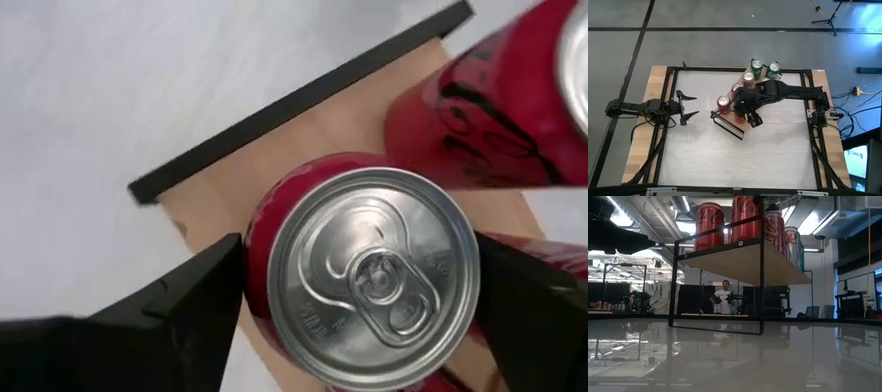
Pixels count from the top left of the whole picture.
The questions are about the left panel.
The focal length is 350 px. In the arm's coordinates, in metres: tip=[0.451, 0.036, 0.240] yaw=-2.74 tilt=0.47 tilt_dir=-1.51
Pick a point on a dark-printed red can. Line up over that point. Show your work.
Dark-printed red can: pixel (494, 110)
Going straight down, the gripper lands at: (352, 255)
Offset right in the image ≈ 0.051 m
Offset up in the image ≈ 0.050 m
Image right, in the arm's axes = (cos(yaw), sin(yaw)) = (cos(-2.74), sin(-2.74)) = (-0.920, -0.391)
Image up, in the arm's axes = (-sin(yaw), cos(yaw)) = (0.391, -0.920)
Move = offset right × image right + offset up × image up = 0.051 × (-0.920, -0.391) + 0.050 × (0.391, -0.920) = (-0.027, -0.066) m
Target = tip + move = (0.451, 0.036) + (-0.027, -0.066) = (0.424, -0.030) m
Distance to move = √((-0.027)² + (-0.066)²) = 0.071 m
Lined up already (within 0.02 m)? 0.071 ≥ 0.02, so no
